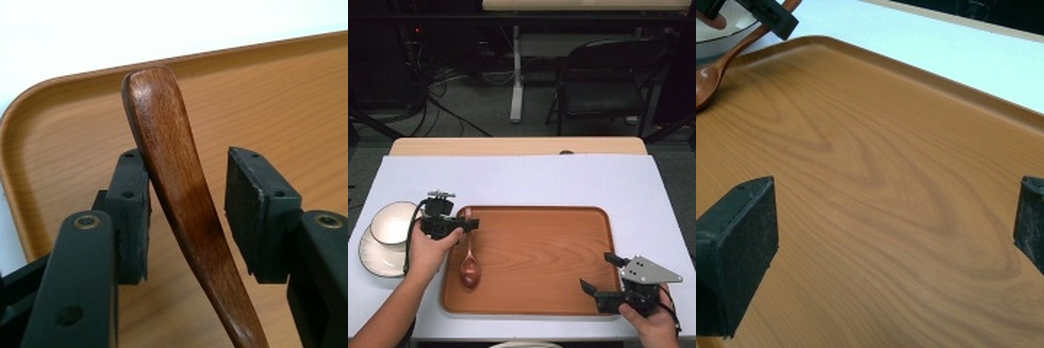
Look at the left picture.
**Question:** Can you tell how far the wooden spoon seen at [180, 196] is from the camera in cm? Digits only.
**Answer:** 8.9

**Question:** How far does the camera sit from pixel [321, 34] in cm? Digits only.
**Answer:** 21.5

**Question:** For the log: distance between pixel [347, 247] and the wooden spoon seen at [180, 196] in cm? Digits only.
**Answer:** 4.2

**Question:** How much distance lies between pixel [321, 34] and pixel [10, 118], point to point in cm? Digits only.
**Answer:** 20.3

**Question:** How far from pixel [201, 125] is pixel [212, 327] in cm? Digits only.
**Answer:** 9.4

**Question:** Say the depth of pixel [277, 57]. Report lengths in cm. Digits only.
**Answer:** 20.1

